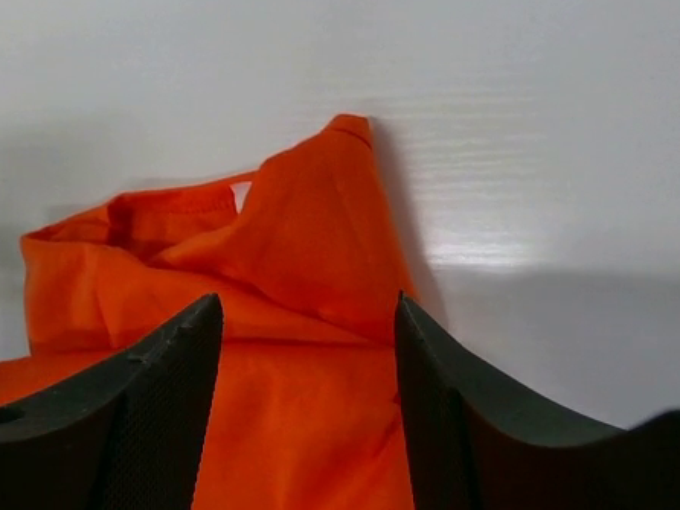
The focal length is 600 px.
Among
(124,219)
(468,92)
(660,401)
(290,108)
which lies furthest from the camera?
(124,219)

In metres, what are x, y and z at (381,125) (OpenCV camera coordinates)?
(0.016, -0.050, 0.228)

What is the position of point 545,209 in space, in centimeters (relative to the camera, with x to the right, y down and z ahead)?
(6.9, -1.5, 20.2)

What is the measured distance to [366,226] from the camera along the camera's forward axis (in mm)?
212

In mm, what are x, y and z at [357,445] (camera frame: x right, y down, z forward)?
(6, 64, 205)

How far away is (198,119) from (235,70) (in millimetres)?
28

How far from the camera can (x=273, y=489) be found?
0.712 feet

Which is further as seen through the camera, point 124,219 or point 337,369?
point 124,219

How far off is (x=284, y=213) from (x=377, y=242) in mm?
35

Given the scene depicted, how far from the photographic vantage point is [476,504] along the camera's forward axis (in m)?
0.068

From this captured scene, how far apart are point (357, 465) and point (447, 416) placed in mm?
132

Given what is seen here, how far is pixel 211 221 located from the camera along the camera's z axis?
0.850 feet

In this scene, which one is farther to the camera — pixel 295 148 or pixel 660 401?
pixel 295 148

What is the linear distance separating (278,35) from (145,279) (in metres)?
0.115

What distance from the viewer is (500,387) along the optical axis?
0.092 m

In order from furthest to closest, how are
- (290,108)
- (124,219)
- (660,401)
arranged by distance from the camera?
(124,219), (290,108), (660,401)

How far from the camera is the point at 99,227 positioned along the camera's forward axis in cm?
27.8

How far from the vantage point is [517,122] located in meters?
0.206

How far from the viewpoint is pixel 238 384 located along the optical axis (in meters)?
0.218

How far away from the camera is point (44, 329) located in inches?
10.66

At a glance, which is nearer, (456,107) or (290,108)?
(456,107)

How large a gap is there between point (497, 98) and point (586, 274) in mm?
67

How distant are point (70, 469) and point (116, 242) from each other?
22.5cm
